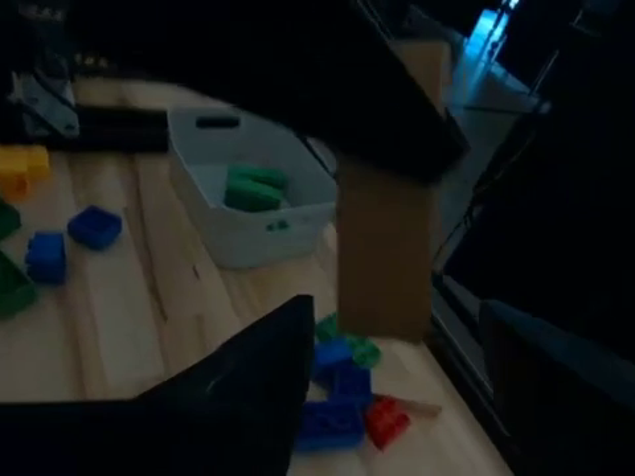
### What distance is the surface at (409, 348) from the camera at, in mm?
I'd estimate 445 mm.

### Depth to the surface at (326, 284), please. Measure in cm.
Approximately 47.8 cm.

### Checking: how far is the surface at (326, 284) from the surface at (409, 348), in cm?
Roughly 11.3 cm in a straight line.

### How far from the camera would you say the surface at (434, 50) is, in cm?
Somewhere near 9.3 cm.

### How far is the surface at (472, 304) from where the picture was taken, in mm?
The surface at (472, 304) sits about 1796 mm away.

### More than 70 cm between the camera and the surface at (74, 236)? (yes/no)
No

